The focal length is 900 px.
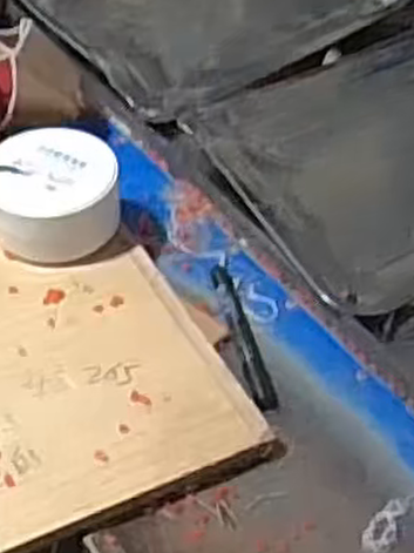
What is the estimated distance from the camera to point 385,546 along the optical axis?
558mm

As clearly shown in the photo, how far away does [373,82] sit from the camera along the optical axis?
91.7cm

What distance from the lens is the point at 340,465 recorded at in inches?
23.78

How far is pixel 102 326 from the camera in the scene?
658 mm

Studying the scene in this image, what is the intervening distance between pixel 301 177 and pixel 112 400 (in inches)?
12.61

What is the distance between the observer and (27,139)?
0.715 meters

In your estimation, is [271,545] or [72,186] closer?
[271,545]

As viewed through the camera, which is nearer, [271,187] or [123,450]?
[123,450]

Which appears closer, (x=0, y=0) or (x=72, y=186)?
(x=72, y=186)

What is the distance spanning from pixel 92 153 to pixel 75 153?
13 millimetres

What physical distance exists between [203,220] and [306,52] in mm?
263

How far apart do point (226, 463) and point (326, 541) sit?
82mm

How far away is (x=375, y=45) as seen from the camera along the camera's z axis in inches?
38.02

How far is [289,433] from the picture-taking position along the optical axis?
62.2cm

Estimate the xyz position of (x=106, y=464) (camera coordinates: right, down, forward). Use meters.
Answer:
(-0.065, 0.121, 0.572)

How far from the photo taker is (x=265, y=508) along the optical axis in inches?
22.63

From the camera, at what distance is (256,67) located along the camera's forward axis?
36.61 inches

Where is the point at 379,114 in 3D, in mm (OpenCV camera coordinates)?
(162, -150, 885)

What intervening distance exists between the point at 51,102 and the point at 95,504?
390mm

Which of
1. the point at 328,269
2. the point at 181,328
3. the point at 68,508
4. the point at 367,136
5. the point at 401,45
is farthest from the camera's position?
the point at 401,45

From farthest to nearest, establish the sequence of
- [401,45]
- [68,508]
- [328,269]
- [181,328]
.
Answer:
1. [401,45]
2. [328,269]
3. [181,328]
4. [68,508]

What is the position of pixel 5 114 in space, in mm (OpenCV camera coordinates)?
(-171, -135, 776)

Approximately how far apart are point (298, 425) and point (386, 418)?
6.3 centimetres
